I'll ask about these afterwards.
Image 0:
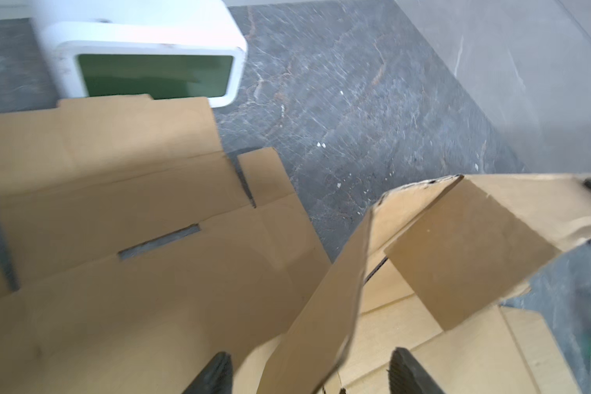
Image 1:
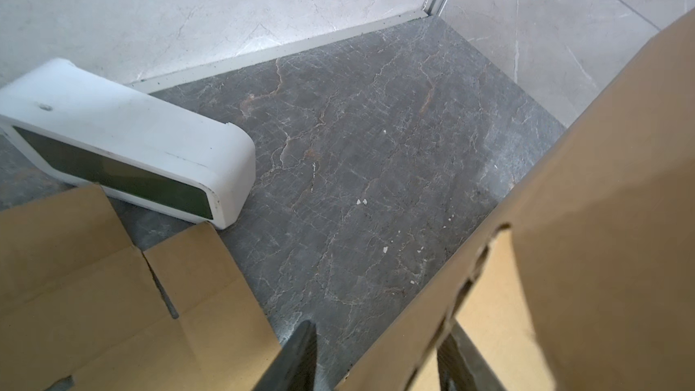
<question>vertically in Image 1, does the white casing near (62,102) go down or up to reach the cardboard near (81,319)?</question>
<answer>down</answer>
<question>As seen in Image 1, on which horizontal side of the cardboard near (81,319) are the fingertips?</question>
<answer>right</answer>
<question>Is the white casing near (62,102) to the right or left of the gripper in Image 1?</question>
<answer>left</answer>
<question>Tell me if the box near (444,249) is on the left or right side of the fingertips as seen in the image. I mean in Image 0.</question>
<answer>right</answer>
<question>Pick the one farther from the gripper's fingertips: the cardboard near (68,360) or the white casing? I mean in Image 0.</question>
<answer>the white casing</answer>
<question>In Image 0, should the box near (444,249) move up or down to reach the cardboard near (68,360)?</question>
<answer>down</answer>
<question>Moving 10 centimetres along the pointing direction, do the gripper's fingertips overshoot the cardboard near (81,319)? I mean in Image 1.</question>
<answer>yep</answer>
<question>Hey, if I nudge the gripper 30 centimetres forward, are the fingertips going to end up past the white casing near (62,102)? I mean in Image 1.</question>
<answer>yep</answer>
